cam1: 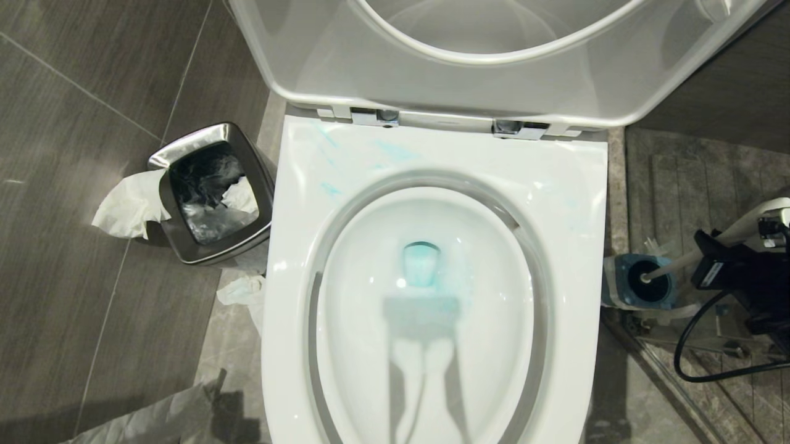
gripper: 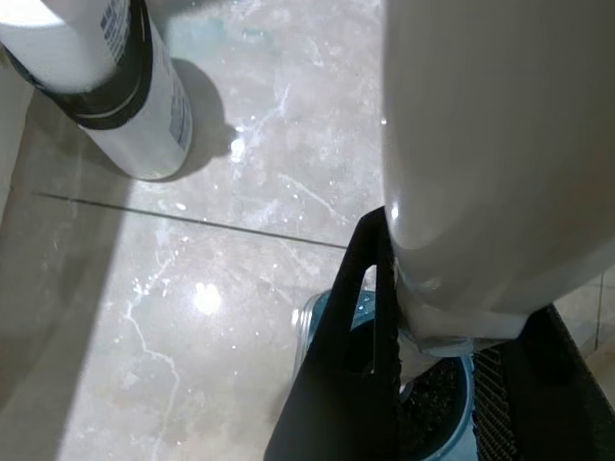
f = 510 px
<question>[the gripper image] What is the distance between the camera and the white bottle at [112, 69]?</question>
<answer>approximately 266 millimetres</answer>
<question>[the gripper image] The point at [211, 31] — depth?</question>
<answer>approximately 464 millimetres</answer>
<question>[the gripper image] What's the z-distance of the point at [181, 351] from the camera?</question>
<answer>approximately 420 millimetres</answer>
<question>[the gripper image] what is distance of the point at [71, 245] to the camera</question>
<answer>approximately 428 millimetres</answer>
